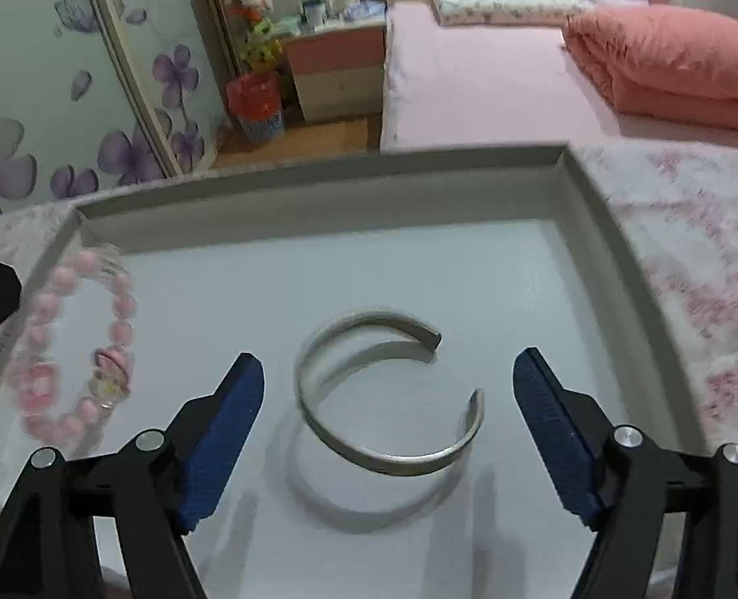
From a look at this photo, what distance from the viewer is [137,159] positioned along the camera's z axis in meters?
1.276

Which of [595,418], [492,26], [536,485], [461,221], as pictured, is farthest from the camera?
[492,26]

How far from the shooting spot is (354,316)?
182 mm

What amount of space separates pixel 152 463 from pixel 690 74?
111.1 cm

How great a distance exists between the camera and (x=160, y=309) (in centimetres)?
20.7

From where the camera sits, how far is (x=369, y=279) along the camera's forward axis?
198mm

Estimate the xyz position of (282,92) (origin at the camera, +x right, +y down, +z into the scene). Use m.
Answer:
(-0.433, -0.992, 1.770)

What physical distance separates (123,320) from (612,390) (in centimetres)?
24.9

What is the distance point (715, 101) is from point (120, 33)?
6.077 ft

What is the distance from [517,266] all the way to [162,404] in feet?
0.593

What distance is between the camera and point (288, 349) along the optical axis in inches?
7.08

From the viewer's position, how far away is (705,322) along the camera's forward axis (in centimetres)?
14.6

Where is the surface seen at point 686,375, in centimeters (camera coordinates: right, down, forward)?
(10.5, 3.0, 10.5)

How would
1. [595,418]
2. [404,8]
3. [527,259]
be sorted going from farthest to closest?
[404,8], [527,259], [595,418]

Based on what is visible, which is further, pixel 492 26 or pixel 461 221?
pixel 492 26

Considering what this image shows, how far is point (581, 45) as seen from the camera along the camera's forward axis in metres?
0.940

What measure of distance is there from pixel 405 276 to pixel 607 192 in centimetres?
13.6

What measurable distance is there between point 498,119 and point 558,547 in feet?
2.987

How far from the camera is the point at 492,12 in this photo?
1.204 meters

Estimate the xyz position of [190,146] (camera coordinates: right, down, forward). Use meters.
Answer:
(-0.798, -0.652, 1.583)

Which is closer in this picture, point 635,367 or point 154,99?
point 635,367

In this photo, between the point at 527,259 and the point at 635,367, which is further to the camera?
the point at 527,259

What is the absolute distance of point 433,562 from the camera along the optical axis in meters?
0.117
